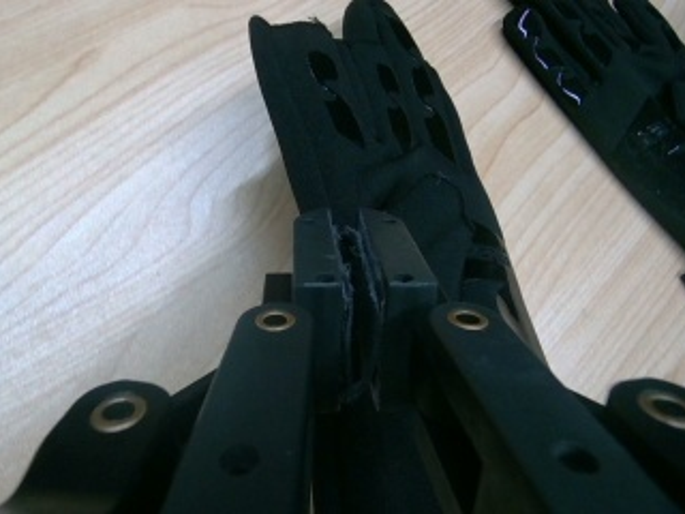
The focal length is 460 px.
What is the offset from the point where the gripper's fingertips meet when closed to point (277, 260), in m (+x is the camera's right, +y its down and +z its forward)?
(-0.025, -0.005, 0.041)

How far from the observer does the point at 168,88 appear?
6.60 inches

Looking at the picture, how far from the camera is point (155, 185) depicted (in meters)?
0.152

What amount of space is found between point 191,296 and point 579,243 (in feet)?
0.497

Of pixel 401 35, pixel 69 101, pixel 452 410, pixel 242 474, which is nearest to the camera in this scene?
pixel 242 474

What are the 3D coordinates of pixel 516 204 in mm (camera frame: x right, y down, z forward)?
(70, -21, 191)

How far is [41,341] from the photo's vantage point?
0.409ft

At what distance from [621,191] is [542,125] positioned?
0.045 metres

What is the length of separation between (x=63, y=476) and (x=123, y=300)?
0.307ft

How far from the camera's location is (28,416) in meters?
0.117

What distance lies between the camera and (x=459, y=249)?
0.132m

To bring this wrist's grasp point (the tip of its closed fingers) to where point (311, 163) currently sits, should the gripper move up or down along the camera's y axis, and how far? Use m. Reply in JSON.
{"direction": "up", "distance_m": 0.031}

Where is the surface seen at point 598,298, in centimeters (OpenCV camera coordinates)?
(9.7, 1.6, 18.4)

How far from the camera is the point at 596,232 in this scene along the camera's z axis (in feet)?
0.647

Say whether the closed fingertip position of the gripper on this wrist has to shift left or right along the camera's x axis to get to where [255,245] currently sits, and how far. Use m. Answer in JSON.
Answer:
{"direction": "left", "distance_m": 0.032}

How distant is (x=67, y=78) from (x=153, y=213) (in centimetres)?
6.2

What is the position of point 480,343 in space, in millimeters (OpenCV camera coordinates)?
(21, 13, 71)

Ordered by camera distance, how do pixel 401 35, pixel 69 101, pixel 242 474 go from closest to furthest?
pixel 242 474, pixel 69 101, pixel 401 35

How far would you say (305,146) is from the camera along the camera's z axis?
0.124 meters

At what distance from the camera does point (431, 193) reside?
0.470ft

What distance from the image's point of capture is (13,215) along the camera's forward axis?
0.445ft

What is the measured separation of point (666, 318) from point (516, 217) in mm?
70

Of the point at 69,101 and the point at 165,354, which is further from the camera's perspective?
the point at 69,101

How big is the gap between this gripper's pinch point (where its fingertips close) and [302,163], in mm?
35

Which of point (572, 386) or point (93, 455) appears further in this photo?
point (572, 386)

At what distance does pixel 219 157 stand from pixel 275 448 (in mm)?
130

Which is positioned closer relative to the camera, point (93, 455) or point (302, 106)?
point (93, 455)
